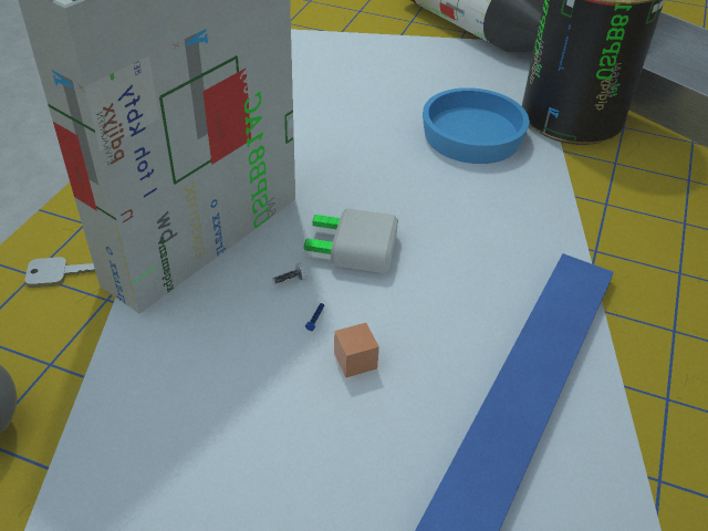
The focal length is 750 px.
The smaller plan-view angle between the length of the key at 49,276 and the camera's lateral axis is 8 degrees.
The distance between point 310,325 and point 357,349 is 3.8 centimeters.
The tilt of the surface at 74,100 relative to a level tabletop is 90 degrees.
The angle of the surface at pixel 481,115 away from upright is 89 degrees.
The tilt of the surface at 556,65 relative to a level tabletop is 90 degrees.
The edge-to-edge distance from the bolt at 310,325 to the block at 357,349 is 1.8 centimeters.
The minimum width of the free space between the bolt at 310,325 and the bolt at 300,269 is 2.1 centimeters.
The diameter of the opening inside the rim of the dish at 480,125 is 6.6 centimeters.
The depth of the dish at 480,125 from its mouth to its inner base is 1.3 centimeters.
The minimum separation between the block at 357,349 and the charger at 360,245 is 5.0 centimeters.
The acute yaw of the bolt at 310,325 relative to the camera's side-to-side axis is 70 degrees.
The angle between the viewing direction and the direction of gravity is 46 degrees.
